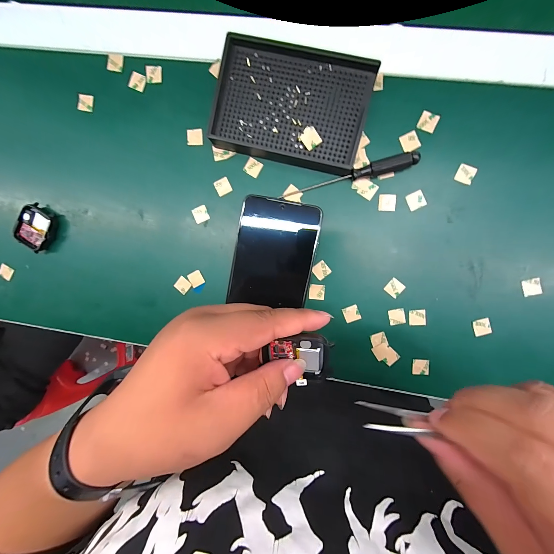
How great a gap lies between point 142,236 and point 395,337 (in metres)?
0.29

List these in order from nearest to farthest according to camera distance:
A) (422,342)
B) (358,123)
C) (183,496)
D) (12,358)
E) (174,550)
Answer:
(174,550), (183,496), (358,123), (422,342), (12,358)

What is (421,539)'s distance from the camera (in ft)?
0.51

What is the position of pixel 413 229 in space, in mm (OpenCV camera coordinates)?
(131, -46, 244)

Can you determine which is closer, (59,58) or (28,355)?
(59,58)

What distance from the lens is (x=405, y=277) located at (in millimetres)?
249

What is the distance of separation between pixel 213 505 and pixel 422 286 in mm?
243

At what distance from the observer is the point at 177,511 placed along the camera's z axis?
15.7 cm

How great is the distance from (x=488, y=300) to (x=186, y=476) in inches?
11.78

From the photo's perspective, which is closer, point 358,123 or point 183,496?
point 183,496

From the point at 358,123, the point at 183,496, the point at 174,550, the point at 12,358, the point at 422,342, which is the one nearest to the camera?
the point at 174,550

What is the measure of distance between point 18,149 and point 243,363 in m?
0.35

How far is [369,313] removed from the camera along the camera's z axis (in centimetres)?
25.6

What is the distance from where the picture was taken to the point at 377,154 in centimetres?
23.9

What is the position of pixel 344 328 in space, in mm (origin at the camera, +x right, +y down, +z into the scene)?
(69, 53, 259)

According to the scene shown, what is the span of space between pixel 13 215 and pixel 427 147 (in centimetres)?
43.5

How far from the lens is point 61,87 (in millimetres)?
259

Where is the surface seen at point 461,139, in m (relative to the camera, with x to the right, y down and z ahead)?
(0.170, -0.126, 0.233)

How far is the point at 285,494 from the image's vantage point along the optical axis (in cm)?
17.0

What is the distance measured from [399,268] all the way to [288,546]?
0.22m

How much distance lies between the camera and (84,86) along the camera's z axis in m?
0.26

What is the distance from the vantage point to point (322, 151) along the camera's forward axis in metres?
0.23

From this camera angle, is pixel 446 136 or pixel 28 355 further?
pixel 28 355
